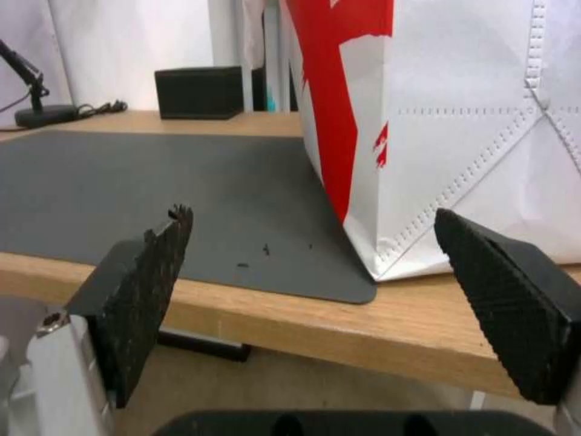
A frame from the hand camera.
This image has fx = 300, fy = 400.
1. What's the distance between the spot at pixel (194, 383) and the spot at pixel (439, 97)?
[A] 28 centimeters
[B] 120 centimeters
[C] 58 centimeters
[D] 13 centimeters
[B]
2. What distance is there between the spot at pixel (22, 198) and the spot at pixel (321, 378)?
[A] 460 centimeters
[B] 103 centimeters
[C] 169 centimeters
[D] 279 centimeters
[B]
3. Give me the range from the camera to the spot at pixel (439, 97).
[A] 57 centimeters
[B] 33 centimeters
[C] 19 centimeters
[C]
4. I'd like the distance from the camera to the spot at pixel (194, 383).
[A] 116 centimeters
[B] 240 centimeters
[A]
